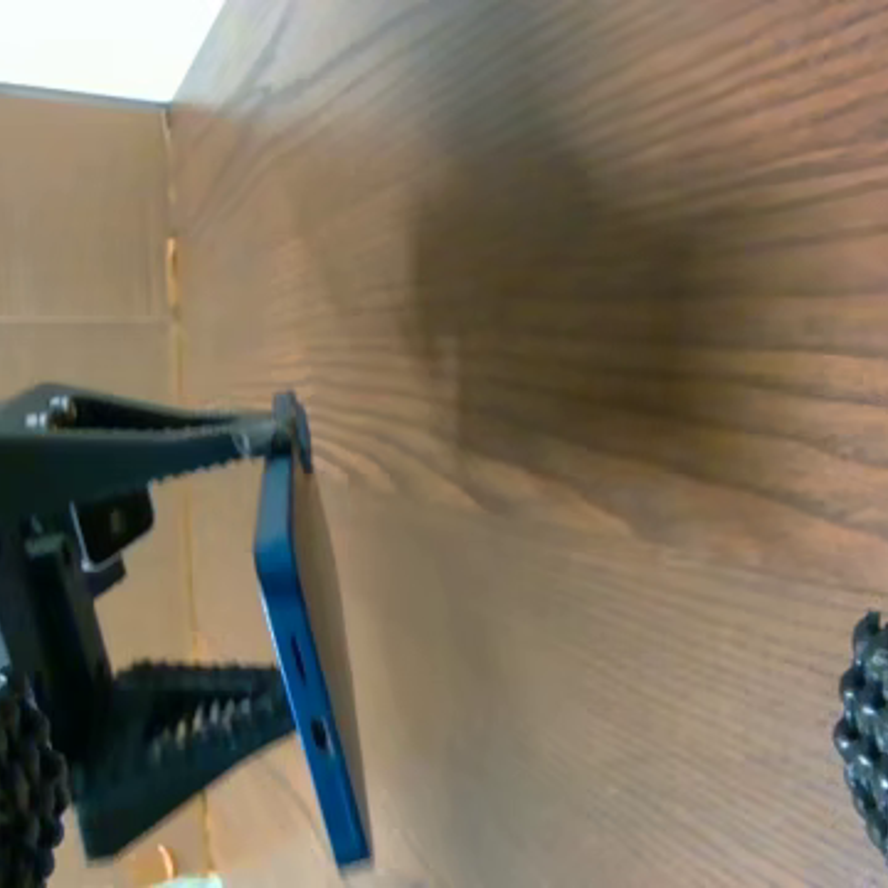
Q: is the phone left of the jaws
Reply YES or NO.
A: YES
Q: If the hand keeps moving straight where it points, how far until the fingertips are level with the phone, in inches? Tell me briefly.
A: The phone: 2.0 in.
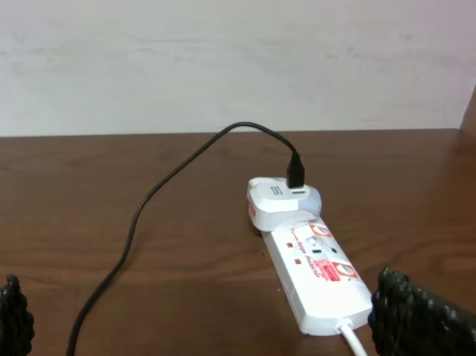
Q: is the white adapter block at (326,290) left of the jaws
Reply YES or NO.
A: NO
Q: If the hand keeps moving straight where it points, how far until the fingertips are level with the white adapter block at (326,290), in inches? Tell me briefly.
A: The white adapter block at (326,290): 5.7 in.
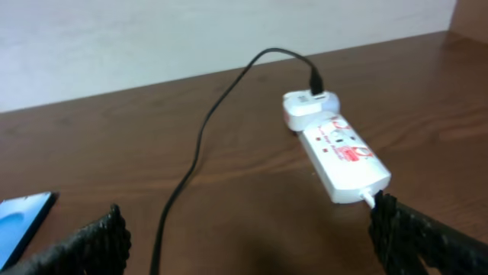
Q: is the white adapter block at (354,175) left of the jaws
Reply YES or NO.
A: NO
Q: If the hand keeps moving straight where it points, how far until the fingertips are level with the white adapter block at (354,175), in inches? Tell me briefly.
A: The white adapter block at (354,175): 5.6 in.
